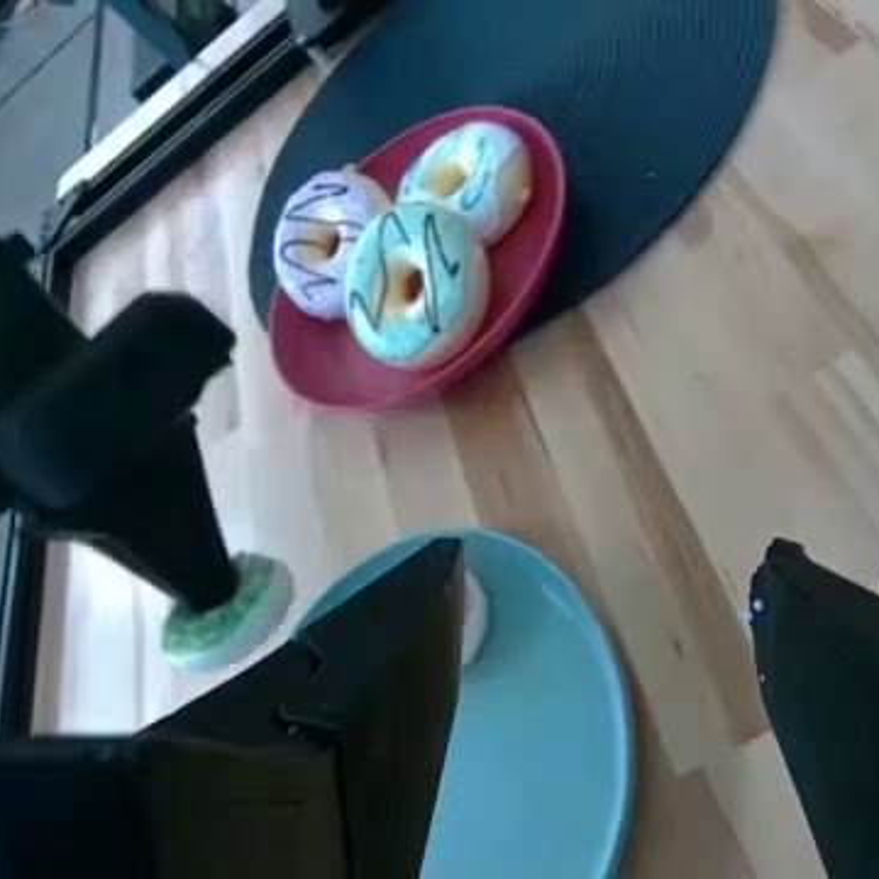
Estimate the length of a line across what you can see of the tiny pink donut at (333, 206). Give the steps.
True size ≈ 8.3 cm
Edge pixels: (296, 304), (351, 171)
Size in pixels = sqrt((351 - 296)^2 + (304 - 171)^2) = 144 px
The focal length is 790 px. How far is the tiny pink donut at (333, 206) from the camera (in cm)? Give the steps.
Depth = focal length * true size / size in pixels = 790 * 8.3 / 144 = 45.5 cm
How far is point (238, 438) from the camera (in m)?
0.491
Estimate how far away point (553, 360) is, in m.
0.387
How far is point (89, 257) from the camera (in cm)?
73.7
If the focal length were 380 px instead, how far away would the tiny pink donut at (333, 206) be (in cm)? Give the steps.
Depth = focal length * true size / size in pixels = 380 * 8.3 / 144 = 21.9 cm
